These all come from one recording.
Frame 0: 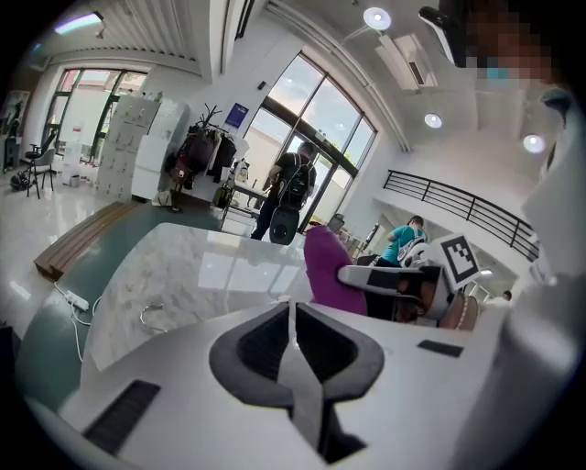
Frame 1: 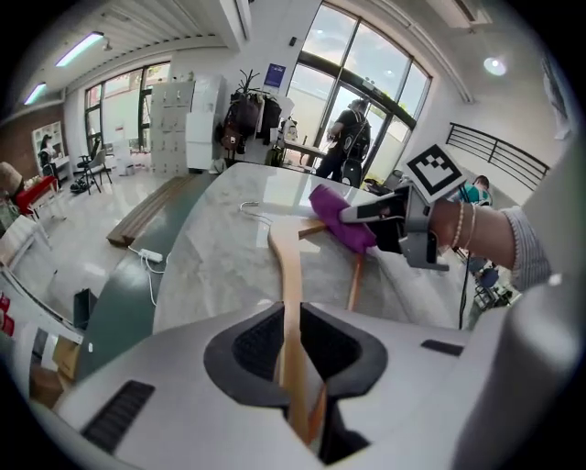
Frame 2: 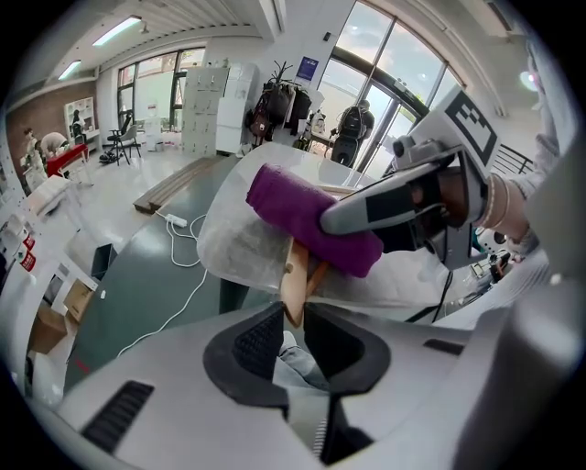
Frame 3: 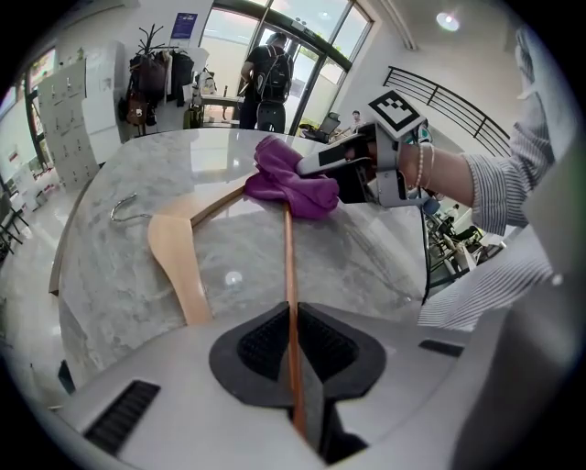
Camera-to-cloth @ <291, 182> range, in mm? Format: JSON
{"estimate_mm": 195}
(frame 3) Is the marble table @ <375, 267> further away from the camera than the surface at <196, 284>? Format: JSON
{"estimate": true}
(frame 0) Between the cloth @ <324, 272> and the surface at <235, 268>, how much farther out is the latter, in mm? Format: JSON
{"estimate_mm": 189}
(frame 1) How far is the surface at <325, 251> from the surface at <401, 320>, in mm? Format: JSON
{"estimate_mm": 159}
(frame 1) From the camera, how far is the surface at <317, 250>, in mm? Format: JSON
{"estimate_mm": 214}
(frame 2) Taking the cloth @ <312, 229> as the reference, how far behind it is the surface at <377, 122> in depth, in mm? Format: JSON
{"estimate_mm": 2274}
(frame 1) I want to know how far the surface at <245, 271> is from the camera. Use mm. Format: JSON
{"estimate_mm": 150}
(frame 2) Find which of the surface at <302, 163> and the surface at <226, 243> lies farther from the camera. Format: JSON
{"estimate": "surface at <302, 163>"}
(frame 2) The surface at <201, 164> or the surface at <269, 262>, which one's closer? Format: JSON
{"estimate": "surface at <269, 262>"}
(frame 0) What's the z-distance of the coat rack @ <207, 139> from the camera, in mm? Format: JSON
{"estimate_mm": 1612}
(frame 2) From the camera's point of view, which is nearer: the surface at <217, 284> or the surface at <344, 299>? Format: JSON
{"estimate": "surface at <344, 299>"}
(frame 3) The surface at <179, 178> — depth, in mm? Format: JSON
{"estimate_mm": 170}
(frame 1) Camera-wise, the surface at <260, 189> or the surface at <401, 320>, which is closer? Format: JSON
{"estimate": "surface at <401, 320>"}
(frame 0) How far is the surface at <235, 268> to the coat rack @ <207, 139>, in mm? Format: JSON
{"estimate_mm": 2229}
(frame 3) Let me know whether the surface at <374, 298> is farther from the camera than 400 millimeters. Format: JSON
{"estimate": false}
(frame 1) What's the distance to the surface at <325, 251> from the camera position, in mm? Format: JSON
{"estimate_mm": 217}
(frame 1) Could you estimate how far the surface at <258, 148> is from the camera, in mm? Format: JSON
{"estimate_mm": 2542}
